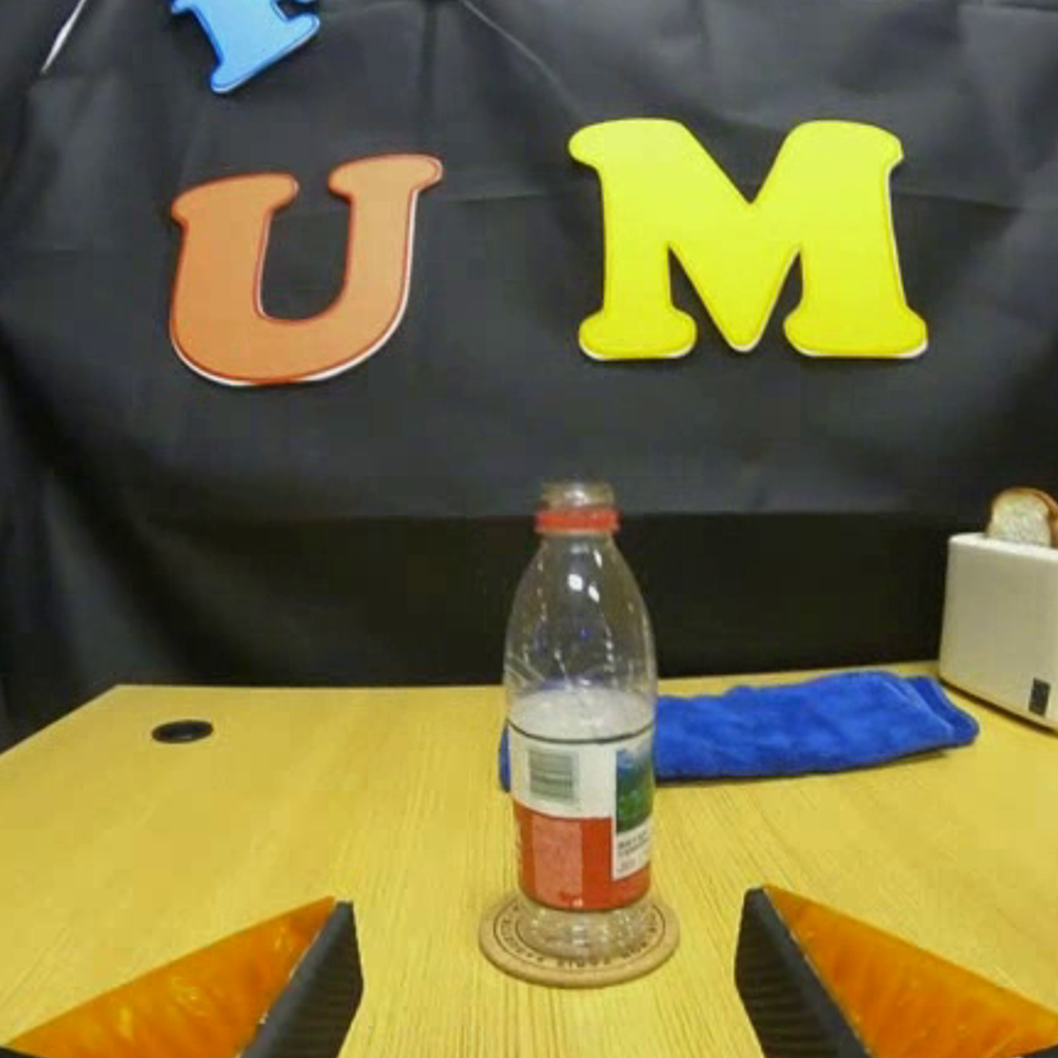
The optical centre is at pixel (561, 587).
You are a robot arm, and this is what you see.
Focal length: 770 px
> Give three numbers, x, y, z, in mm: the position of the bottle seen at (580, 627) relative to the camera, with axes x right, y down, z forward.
(7, 17, 262)
